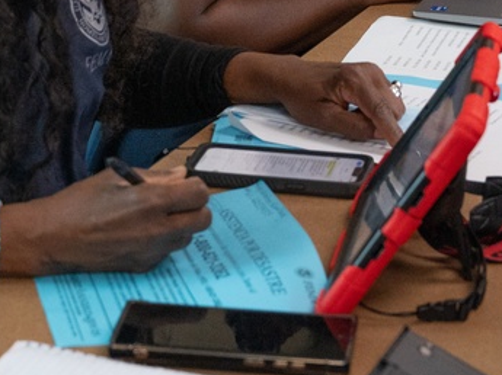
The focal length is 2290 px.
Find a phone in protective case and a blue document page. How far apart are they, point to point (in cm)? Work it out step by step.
Phone in protective case: at (280, 169), depth ≈ 196.5 cm
Blue document page: at (200, 271), depth ≈ 179.5 cm
Offset in the image plane ≈ 8.9 cm
Depth offset = 196.5 - 179.5 = 17.0 cm
Distance = √(offset in the image plane² + depth offset²) = √(8.9² + 17.0²) = 19.2 cm
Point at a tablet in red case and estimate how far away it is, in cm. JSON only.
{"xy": [413, 173], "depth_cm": 171.6}
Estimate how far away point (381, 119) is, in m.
2.009
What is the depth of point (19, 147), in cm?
191.7
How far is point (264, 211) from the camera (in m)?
1.891
